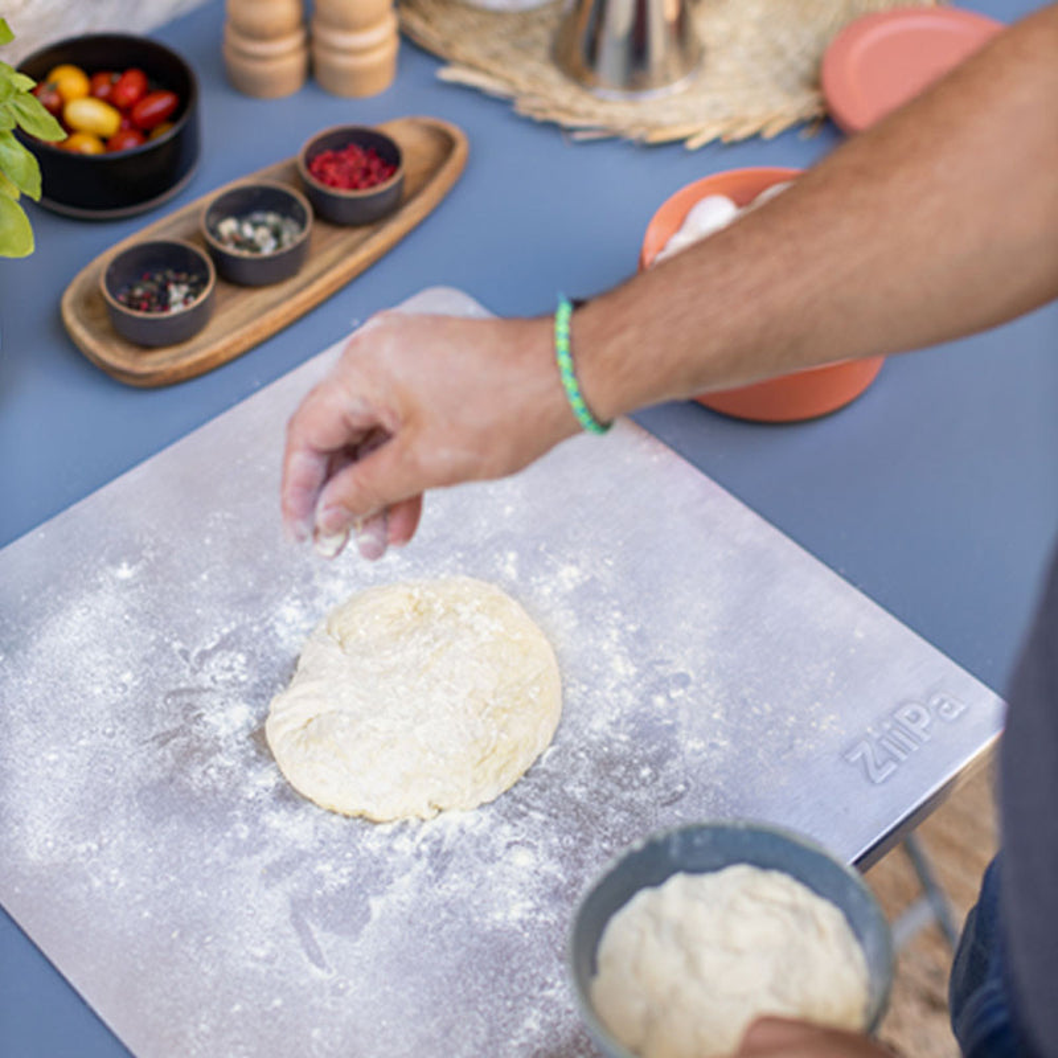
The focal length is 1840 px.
the beaded bracelet at pixel (569, 372) long side:
0.08 m
straight-line distance the beaded bracelet at pixel (569, 372) to the terracotta lid at pixel (895, 58):
0.63 m
estimated depth of the terracotta bowl at pixel (787, 386):
1.27 m
the wooden serving tray width estimate:
0.11 m
breadth of the black bowl of tomatoes at pixel (114, 124):
0.13 m
width across the raw dough ball at pixel (415, 701):
0.18 m
